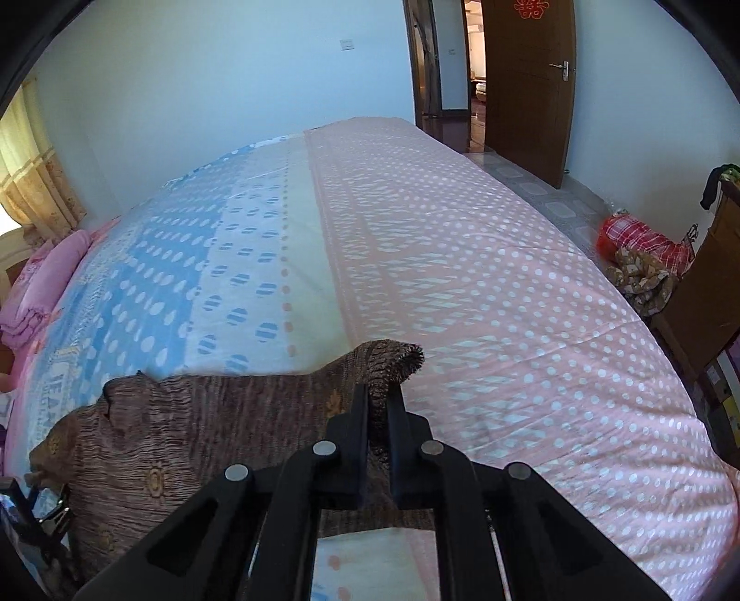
<question>Estimate the camera's range to the point at (271, 296). No need to be exact.</question>
<answer>Around 14 in.</answer>
<question>Compute the depth of the point at (152, 328) in camera coordinates. No need to be exact.</question>
<answer>Around 15 in.</answer>
<question>What's the camera-distance offset of the point at (466, 187) beyond the point at (304, 429)? No need to be exact.</question>
<answer>Around 10 in.</answer>
<question>Tell me the distance between the camera and the point at (239, 307). No need to be exact.</question>
<answer>Around 14 in.</answer>
<question>Is the point at (514, 369) at a shallower depth than the point at (548, 301)?</question>
<answer>Yes.</answer>
<question>In three-dimensional space, how far apart are the point at (514, 369) and the point at (152, 328)? No need to be exact.</question>
<answer>Around 21 in.</answer>
<question>The point at (466, 187) is how far from the point at (239, 307)? No need to be exact.</question>
<answer>Around 18 in.</answer>
